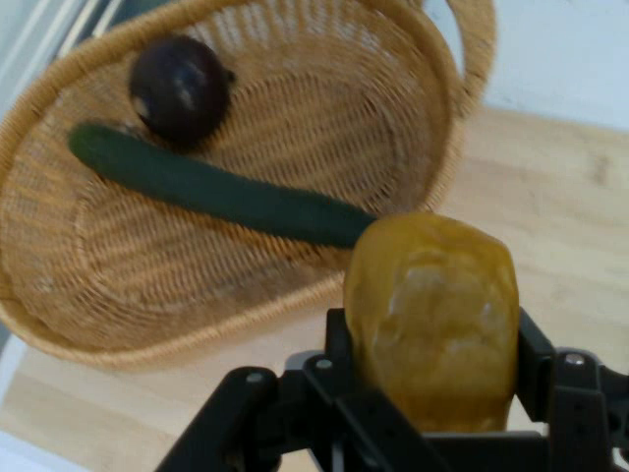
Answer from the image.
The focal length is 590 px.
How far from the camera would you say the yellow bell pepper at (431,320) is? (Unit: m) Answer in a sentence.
Along the camera's viewing axis, the yellow bell pepper at (431,320) is 0.149 m out.
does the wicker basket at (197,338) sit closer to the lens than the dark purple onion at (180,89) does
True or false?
true
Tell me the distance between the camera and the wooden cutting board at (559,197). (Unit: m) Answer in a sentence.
The range from the camera to the wooden cutting board at (559,197) is 0.418 m.
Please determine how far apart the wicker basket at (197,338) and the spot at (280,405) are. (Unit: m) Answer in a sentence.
The Euclidean distance from the wicker basket at (197,338) to the spot at (280,405) measures 0.250 m.
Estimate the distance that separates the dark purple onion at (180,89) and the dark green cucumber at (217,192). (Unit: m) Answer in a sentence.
Taking depth into account, the dark purple onion at (180,89) and the dark green cucumber at (217,192) are 0.081 m apart.
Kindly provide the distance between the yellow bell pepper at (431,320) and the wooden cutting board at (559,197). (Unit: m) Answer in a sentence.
A string stretched from the yellow bell pepper at (431,320) to the wooden cutting board at (559,197) would measure 0.308 m.
